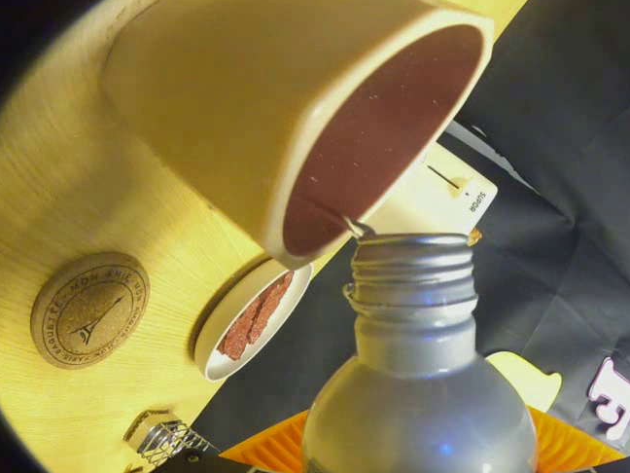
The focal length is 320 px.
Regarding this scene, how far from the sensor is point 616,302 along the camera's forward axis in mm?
720

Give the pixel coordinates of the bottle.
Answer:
(417, 427)

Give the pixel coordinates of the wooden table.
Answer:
(38, 184)

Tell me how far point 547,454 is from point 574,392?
0.956 meters

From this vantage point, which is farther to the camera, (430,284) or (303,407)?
(303,407)

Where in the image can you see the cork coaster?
(90,309)

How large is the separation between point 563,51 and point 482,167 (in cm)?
52.5

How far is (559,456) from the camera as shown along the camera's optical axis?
2.01 inches

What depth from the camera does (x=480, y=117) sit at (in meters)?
0.836

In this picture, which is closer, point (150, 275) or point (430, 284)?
point (430, 284)

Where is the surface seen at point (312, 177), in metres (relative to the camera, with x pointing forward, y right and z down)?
(0.127, -0.002, -0.027)

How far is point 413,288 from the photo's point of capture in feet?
0.227

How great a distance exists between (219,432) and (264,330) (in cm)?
36.0

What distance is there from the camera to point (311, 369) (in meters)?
0.613

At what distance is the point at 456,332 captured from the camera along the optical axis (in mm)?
68

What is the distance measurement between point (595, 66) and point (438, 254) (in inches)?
39.90

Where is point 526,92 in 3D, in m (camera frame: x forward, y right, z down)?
(0.702, 0.559, -0.521)

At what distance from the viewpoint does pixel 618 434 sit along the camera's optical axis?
0.508 meters

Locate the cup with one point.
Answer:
(250, 97)

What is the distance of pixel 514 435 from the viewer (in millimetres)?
53

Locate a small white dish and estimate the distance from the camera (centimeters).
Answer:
[250,318], 36.3 centimeters
